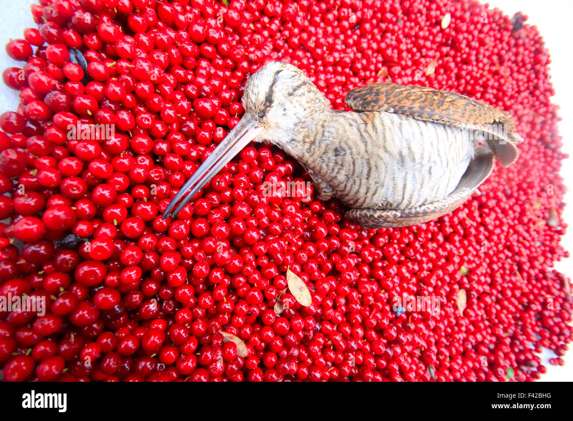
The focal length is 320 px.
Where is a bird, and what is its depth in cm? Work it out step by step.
Pixel: (371, 144)
Endpoints: (231, 133), (517, 156)
Apparent span = sqrt((517 - 231)**2 + (156 - 133)**2) = 287 px
Actual span ~ 20.0 cm
Distance from the camera = focal length * actual span / apparent span = 320 * 20.0 / 287 = 22.3 cm
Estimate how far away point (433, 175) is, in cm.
22.1
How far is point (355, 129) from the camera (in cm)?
21.8
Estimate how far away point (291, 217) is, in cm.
22.5
